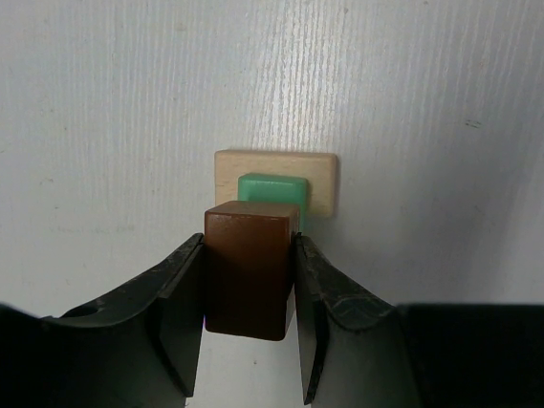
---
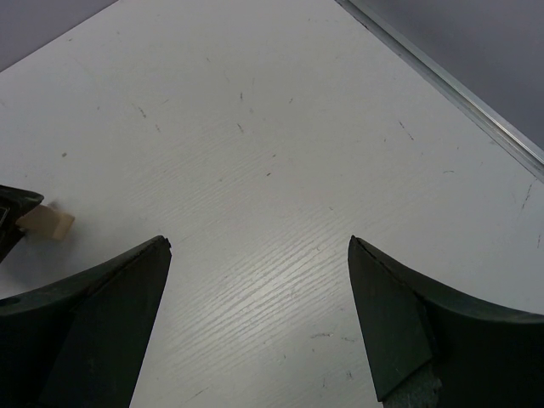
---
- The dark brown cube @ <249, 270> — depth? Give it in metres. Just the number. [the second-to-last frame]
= 0.132
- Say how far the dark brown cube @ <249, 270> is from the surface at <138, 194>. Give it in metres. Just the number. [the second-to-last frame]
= 0.115
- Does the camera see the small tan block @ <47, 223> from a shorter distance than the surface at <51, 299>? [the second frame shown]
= nope
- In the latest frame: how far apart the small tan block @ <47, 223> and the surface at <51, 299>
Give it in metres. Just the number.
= 0.344
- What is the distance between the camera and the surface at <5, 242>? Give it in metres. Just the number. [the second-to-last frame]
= 0.252
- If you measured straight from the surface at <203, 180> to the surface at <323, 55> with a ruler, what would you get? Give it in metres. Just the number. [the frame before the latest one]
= 0.090
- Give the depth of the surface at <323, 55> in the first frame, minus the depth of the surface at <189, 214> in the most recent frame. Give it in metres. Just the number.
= -0.166
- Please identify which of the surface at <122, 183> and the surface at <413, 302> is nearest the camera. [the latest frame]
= surface at <413, 302>
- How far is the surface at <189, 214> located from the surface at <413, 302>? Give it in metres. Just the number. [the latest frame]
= 0.291
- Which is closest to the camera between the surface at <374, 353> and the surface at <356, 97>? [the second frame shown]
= surface at <374, 353>
